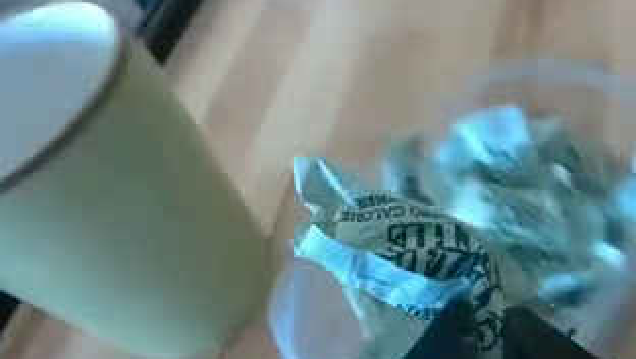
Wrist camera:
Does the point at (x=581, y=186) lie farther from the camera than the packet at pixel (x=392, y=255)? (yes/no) Yes.
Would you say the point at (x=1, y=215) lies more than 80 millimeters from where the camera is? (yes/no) Yes.
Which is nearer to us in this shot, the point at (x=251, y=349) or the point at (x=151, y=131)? That would be the point at (x=151, y=131).
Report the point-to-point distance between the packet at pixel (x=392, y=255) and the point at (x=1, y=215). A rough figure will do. The distance is about 134 millimeters.
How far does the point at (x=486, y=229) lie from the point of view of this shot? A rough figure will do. Looks like 192 millimeters.
